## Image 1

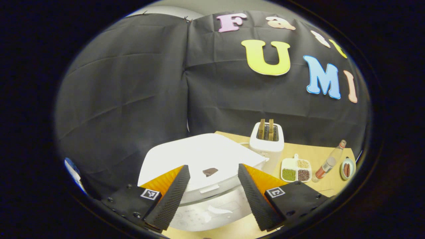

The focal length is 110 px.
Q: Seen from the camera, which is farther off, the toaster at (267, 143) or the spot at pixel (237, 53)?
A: spot at pixel (237, 53)
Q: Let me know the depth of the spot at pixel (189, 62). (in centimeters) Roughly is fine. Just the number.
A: 79
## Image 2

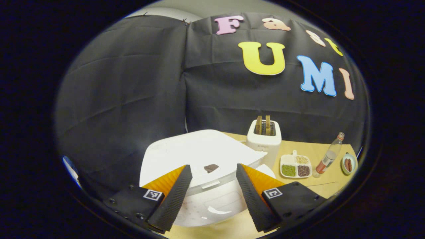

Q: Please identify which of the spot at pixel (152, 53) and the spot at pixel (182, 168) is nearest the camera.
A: spot at pixel (182, 168)
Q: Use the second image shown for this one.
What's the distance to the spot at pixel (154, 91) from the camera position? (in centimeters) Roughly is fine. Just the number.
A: 70
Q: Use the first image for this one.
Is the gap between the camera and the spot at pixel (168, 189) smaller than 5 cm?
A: no
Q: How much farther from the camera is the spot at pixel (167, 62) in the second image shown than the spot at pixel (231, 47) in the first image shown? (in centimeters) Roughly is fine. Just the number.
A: 13
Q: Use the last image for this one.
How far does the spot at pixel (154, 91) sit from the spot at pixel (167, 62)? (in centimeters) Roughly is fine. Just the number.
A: 32
